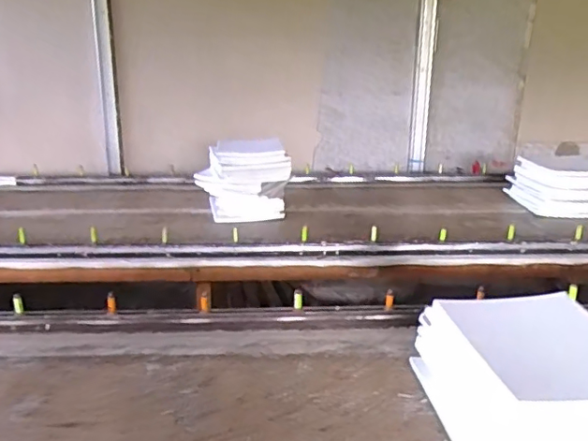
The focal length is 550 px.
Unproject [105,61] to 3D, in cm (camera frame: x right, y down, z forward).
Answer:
(-90.8, -76.4, 261.2)

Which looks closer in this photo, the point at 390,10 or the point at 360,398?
the point at 360,398

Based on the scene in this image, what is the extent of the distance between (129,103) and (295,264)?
1617 mm

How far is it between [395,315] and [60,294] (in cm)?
93.8

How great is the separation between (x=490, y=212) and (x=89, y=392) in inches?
57.20

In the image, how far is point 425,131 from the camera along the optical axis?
2.621 metres

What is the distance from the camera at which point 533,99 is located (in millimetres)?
2619

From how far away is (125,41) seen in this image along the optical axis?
2.597 m

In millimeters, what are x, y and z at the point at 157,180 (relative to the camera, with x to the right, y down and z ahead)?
(-541, -159, 2155)

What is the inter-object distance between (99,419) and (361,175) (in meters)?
1.667

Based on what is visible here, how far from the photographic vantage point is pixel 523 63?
258.0cm

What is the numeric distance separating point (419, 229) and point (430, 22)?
1.215m

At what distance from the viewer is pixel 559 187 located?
1927mm

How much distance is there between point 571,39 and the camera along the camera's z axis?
2.555 meters

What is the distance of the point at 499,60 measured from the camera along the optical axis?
2.573 metres

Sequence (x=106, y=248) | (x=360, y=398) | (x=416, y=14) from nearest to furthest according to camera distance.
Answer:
(x=360, y=398) < (x=106, y=248) < (x=416, y=14)

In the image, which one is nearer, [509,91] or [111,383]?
[111,383]

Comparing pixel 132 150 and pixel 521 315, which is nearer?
pixel 521 315

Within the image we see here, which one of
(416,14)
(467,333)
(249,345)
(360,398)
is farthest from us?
(416,14)

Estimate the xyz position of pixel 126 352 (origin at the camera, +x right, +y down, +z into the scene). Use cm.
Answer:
(-32.1, 25.3, 103.7)

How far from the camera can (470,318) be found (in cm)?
80.9

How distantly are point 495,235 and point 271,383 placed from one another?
1.012 m

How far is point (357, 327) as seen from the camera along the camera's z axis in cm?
110.3
